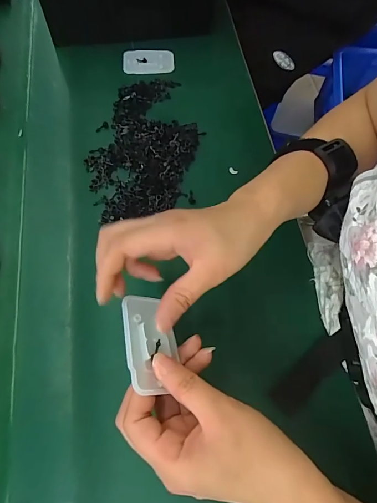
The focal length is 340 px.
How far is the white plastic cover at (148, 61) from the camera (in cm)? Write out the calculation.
Edges: (122, 62), (174, 62)
Physical size ≈ 7.4 cm
Apparent size = 174 - 122 = 52 px
Depth = focal length · physical size / apparent size = 340 · 7.4 / 52 = 48.4 cm
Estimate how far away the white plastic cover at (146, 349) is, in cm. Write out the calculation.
Edges: (146, 297), (156, 395)
Physical size ≈ 7.1 cm
Apparent size = √((156 - 146)² + (395 - 297)²) = 99 px
Depth = focal length · physical size / apparent size = 340 · 7.1 / 99 = 24.4 cm
